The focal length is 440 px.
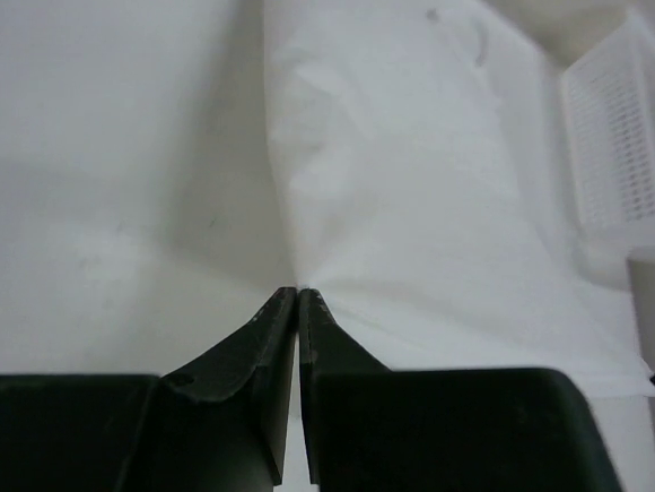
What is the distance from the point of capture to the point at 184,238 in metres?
0.260

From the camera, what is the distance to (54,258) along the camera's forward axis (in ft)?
0.705

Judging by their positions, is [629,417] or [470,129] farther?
[629,417]

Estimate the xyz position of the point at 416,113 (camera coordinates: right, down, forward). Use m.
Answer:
(0.084, -0.126, 0.424)

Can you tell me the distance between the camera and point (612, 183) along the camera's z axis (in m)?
0.588

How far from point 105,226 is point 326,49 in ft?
0.760

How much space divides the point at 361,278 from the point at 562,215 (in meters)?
0.395

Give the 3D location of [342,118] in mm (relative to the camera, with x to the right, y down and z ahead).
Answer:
(12, -102, 355)

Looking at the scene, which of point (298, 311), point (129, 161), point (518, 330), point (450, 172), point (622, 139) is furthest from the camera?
point (622, 139)

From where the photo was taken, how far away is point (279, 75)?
1.066ft

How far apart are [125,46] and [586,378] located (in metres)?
0.602

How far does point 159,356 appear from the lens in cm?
23.8

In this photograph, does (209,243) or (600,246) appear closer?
(209,243)

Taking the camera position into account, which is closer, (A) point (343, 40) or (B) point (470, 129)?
(A) point (343, 40)

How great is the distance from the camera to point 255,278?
0.285 metres

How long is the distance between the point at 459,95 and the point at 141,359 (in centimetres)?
41.4

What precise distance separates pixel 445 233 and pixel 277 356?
0.350 m

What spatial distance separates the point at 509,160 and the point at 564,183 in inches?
5.69

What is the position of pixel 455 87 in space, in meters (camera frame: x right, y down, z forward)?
(0.138, -0.171, 0.480)

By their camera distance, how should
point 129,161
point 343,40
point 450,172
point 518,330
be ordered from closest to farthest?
point 129,161 < point 343,40 < point 450,172 < point 518,330

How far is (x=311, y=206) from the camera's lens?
12.51 inches

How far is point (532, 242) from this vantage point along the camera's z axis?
1.721ft

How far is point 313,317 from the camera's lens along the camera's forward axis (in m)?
0.112
